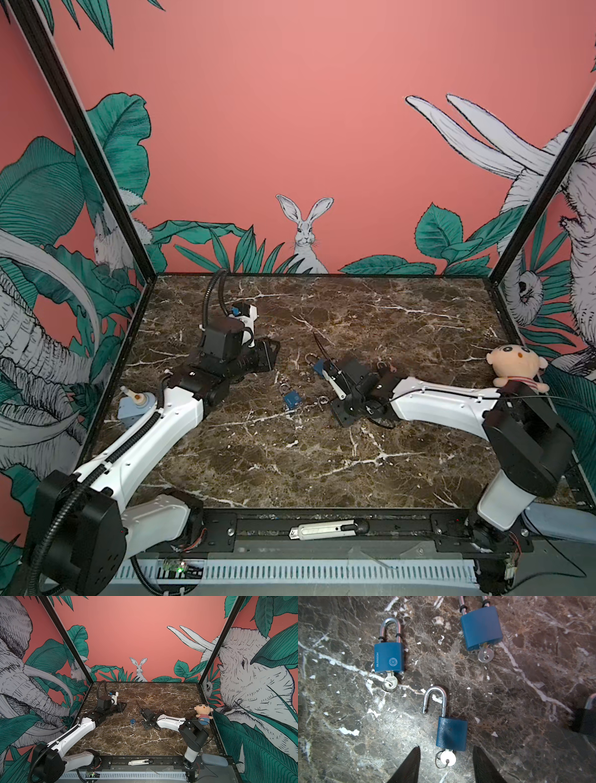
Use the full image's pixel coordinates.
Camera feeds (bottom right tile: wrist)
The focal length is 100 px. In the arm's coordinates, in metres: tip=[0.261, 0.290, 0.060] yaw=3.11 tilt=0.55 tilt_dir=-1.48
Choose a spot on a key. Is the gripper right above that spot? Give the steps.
Key: at (447, 758)
Going straight down, the gripper lands at: (446, 739)
Offset right in the image: about 0.001 m
Offset up in the image: about -0.025 m
Image right, in the arm's axes = (cos(yaw), sin(yaw)) = (cos(3.11), sin(3.11)) = (-1.000, 0.032)
Image up, in the arm's axes = (-sin(yaw), cos(yaw)) = (-0.032, -1.000)
Move = offset right * image right + offset up * image up = 0.001 * (-1.000, 0.032) + (-0.025) * (-0.032, -1.000) = (0.000, 0.025) m
Target = tip + move = (0.261, 0.290) + (0.000, 0.025) = (0.261, 0.315) m
Length of the move = sqrt(0.000^2 + 0.025^2) = 0.025 m
Lined up (within 0.02 m)? 0.025 >= 0.02, so no
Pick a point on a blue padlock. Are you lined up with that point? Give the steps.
Blue padlock: at (451, 733)
Going straight down, the gripper lands at: (446, 739)
Offset right in the image: about 0.006 m
Offset up in the image: about 0.007 m
Image right, in the arm's axes = (cos(yaw), sin(yaw)) = (cos(3.11), sin(3.11)) = (-1.000, 0.032)
Image up, in the arm's axes = (-sin(yaw), cos(yaw)) = (-0.032, -1.000)
Move = offset right * image right + offset up * image up = 0.006 * (-1.000, 0.032) + 0.007 * (-0.032, -1.000) = (-0.006, -0.007) m
Target = tip + move = (0.261, 0.290) + (-0.006, -0.007) = (0.255, 0.283) m
Length of the move = sqrt((-0.006)^2 + (-0.007)^2) = 0.009 m
Lined up (within 0.02 m)? 0.009 < 0.02, so yes
